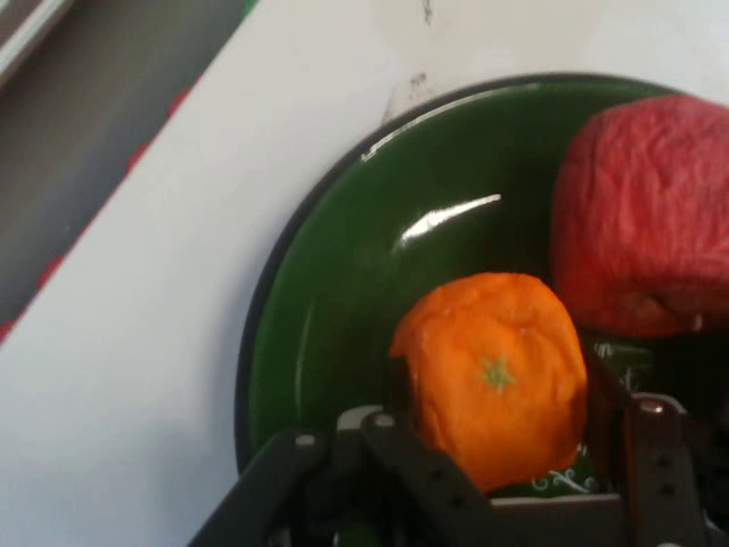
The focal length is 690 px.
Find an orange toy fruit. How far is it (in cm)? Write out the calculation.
Pixel: (490, 347)
Endpoints: (460, 280), (531, 478)
Size in pixels = sqrt((531 - 460)^2 + (478 - 280)^2) = 210 px
Physical size: about 5.3 cm
Depth = focal length * physical size / size in pixels = 690 * 5.3 / 210 = 17.4 cm
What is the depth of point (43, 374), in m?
0.24
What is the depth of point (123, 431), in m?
0.23
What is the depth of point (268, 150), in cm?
26.6
